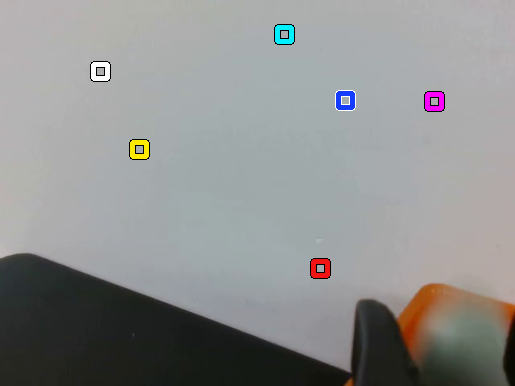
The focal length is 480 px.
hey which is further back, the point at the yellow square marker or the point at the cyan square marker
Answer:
point at the yellow square marker
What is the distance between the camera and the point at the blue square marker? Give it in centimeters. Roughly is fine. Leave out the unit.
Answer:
26
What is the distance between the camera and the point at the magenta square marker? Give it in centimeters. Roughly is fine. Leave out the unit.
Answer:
24
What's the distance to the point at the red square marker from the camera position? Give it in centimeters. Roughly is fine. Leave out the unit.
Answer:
30
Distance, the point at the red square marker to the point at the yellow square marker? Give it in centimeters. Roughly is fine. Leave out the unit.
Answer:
15
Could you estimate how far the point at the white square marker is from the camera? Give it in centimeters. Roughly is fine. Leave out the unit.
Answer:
33
